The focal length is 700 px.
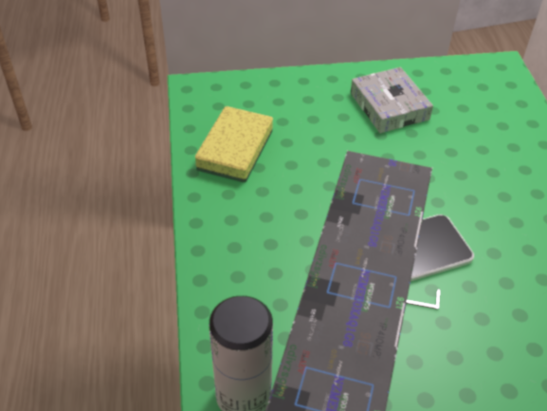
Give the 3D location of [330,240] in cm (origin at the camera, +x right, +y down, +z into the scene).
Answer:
(3.1, 1.9, 38.9)

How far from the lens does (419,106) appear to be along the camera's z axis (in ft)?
3.037

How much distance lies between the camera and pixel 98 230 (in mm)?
1662

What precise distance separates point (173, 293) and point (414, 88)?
0.801 metres

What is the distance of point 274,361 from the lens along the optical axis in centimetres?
69.9

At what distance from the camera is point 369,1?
1267mm

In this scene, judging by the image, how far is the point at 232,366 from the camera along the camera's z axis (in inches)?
22.83

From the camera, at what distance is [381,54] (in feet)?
4.452

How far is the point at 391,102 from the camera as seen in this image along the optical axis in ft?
3.056

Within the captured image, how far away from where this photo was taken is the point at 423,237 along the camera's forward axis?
2.618 ft

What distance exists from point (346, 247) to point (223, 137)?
20.42 inches

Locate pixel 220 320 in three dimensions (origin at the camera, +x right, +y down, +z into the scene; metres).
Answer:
(-0.043, 0.094, 0.572)

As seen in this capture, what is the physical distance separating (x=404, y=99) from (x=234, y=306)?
0.466 m

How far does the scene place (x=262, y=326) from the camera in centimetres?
56.9

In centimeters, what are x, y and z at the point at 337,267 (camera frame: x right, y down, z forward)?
(3.5, 3.3, 37.6)
